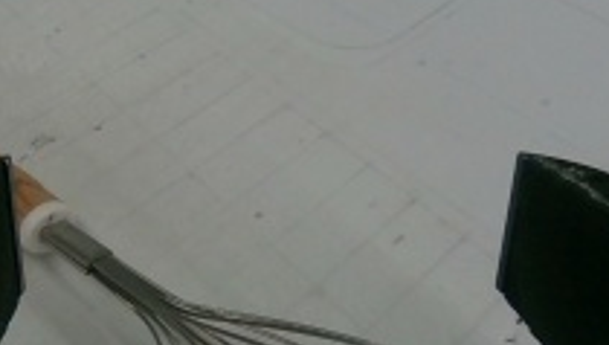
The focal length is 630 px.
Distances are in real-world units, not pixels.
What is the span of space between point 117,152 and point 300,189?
65 mm

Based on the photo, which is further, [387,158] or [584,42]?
[584,42]

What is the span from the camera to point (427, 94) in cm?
24.8

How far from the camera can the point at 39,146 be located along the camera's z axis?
214mm

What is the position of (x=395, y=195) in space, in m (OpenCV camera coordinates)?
(0.029, 0.008, 0.217)

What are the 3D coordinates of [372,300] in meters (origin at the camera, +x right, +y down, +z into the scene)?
(0.019, 0.038, 0.192)

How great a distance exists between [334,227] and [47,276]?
0.300 feet

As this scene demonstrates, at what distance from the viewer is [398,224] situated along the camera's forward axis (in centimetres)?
21.0

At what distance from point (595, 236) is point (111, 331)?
0.133 meters

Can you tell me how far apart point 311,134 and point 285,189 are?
2.7cm

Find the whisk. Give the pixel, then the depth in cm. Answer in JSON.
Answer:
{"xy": [160, 297], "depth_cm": 17.3}

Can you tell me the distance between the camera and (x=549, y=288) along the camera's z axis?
0.097 metres

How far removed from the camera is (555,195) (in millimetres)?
95

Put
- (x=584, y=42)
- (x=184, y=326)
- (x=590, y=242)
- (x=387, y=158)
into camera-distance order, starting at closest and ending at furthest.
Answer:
(x=590, y=242) → (x=184, y=326) → (x=387, y=158) → (x=584, y=42)

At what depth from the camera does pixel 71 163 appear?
0.692 feet

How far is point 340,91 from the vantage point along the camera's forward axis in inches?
9.66

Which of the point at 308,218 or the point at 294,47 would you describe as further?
the point at 294,47

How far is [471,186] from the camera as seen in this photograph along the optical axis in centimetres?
22.2
